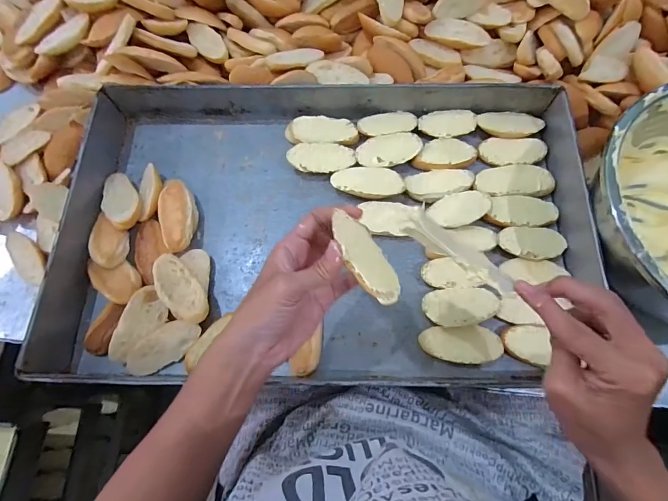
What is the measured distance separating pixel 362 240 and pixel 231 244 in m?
0.241

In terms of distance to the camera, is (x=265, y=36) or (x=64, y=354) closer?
(x=64, y=354)

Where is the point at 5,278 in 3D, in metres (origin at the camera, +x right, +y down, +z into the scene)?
(-0.413, 0.036, 0.484)

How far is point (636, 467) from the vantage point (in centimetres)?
24.4

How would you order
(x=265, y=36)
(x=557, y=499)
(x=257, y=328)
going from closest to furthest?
1. (x=257, y=328)
2. (x=557, y=499)
3. (x=265, y=36)

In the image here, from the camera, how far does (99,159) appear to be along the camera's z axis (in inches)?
18.99

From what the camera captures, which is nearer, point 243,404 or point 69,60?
point 243,404

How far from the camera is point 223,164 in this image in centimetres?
51.4

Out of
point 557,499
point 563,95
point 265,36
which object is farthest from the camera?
point 265,36

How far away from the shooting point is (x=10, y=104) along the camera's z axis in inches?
22.93

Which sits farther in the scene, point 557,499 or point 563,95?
point 563,95

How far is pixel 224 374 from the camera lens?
0.955ft

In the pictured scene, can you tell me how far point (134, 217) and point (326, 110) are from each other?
0.934 ft

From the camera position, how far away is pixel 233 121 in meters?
0.535

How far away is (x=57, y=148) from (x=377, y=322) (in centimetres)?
48.6

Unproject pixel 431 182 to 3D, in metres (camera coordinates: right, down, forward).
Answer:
(0.128, -0.089, 0.474)

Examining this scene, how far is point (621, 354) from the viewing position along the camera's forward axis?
0.229 metres

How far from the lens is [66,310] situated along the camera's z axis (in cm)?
43.9

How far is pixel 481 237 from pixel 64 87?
0.588 metres

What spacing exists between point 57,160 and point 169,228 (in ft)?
0.667

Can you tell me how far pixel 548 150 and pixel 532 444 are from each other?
363mm

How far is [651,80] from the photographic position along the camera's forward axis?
17.35 inches

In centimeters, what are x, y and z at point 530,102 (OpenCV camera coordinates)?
(26.2, -19.6, 47.5)
